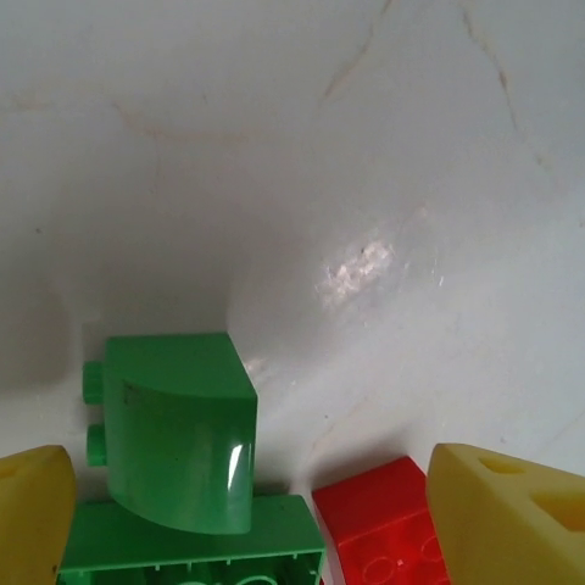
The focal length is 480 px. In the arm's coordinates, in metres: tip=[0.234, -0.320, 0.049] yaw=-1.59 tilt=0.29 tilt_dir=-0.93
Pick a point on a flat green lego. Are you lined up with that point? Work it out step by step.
Flat green lego: at (193, 549)
Spot straight below the gripper: (249, 470)
Error right in the picture ≈ -0.012 m
Error up in the picture ≈ -0.025 m
Picture right, in the arm's axes = (cos(yaw), sin(yaw)) = (cos(-1.59), sin(-1.59)) = (-0.019, -1.000)
Picture up, in the arm's axes = (-sin(yaw), cos(yaw)) = (1.000, -0.019)
Move = error right * picture right + error up * picture up = -0.012 * (-0.019, -1.000) + (-0.025) * (1.000, -0.019) = (-0.025, 0.012) m
New position = tip + move = (0.234, -0.320) + (-0.025, 0.012) = (0.209, -0.308) m
Length of the move = sqrt((-0.025)^2 + 0.012^2) = 0.028 m
Lined up (within 0.02 m)? 0.028 >= 0.02, so no
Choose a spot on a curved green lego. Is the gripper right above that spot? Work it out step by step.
Curved green lego: at (180, 433)
Spot straight below the gripper: (249, 470)
Error right in the picture ≈ -0.013 m
Error up in the picture ≈ 0.009 m
Picture right, in the arm's axes = (cos(yaw), sin(yaw)) = (cos(-1.59), sin(-1.59)) = (-0.019, -1.000)
Picture up, in the arm's axes = (-sin(yaw), cos(yaw)) = (1.000, -0.019)
Move = error right * picture right + error up * picture up = -0.013 * (-0.019, -1.000) + 0.009 * (1.000, -0.019) = (0.009, 0.013) m
New position = tip + move = (0.234, -0.320) + (0.009, 0.013) = (0.243, -0.307) m
Length of the move = sqrt(0.009^2 + 0.013^2) = 0.016 m
Lined up (within 0.02 m)? 0.016 < 0.02, so yes
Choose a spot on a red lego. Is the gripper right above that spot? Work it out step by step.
Red lego: at (384, 524)
Spot straight below the gripper: (249, 470)
Error right in the picture ≈ 0.038 m
Error up in the picture ≈ -0.032 m
Picture right, in the arm's axes = (cos(yaw), sin(yaw)) = (cos(-1.59), sin(-1.59)) = (-0.019, -1.000)
Picture up, in the arm's axes = (-sin(yaw), cos(yaw)) = (1.000, -0.019)
Move = error right * picture right + error up * picture up = 0.038 * (-0.019, -1.000) + (-0.032) * (1.000, -0.019) = (-0.033, -0.037) m
New position = tip + move = (0.234, -0.320) + (-0.033, -0.037) = (0.201, -0.357) m
Length of the move = sqrt((-0.033)^2 + (-0.037)^2) = 0.050 m
Lined up (within 0.02 m)? 0.050 >= 0.02, so no
